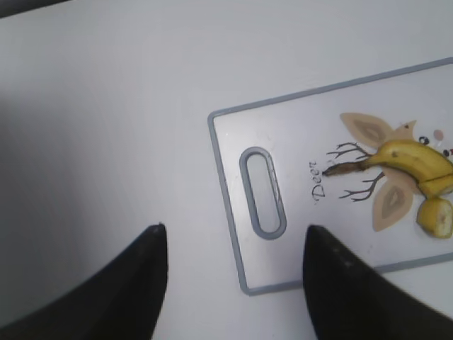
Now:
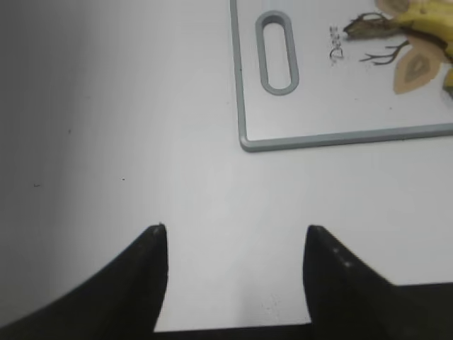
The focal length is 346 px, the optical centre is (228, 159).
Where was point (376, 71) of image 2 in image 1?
[356, 208]
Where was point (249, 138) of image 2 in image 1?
[249, 286]
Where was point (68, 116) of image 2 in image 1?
[85, 276]
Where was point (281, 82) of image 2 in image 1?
[270, 224]
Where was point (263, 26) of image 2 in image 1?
[246, 160]
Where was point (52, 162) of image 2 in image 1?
hidden
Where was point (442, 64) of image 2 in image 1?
[415, 196]
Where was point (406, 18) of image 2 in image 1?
[379, 160]
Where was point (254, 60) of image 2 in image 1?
[243, 202]
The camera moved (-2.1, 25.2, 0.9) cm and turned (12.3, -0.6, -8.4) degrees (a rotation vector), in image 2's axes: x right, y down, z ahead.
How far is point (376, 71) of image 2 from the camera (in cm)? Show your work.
Same point in image 1: (356, 208)
Lens distortion: small
Without the rotation = (356, 208) rotated by (-12.3, 0.6, 8.4) degrees = (353, 308)
Parallax in y = 308 - 71 = 237 px
Pixels from centre = 308 - 159 = 149 px
Depth = (focal length × move down - pixels from centre × move ahead) / parallax = (346 × 25.2 - 149 × 0.9) / 237 = (8719.2 - 134.1) / 237 = 8585.1 / 237 = 36.2 cm
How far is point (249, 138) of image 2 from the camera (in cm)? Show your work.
Same point in image 1: (249, 286)
Lens distortion: small
Without the rotation = (249, 286) rotated by (-12.3, 0.6, 8.4) degrees = (228, 381)
Parallax in y = 381 - 138 = 243 px
Pixels from centre = 381 - 159 = 222 px
Depth = (focal length × move down - pixels from centre × move ahead) / parallax = (346 × 25.2 - 222 × 0.9) / 243 = (8719.2 - 199.8) / 243 = 8519.4 / 243 = 35.1 cm
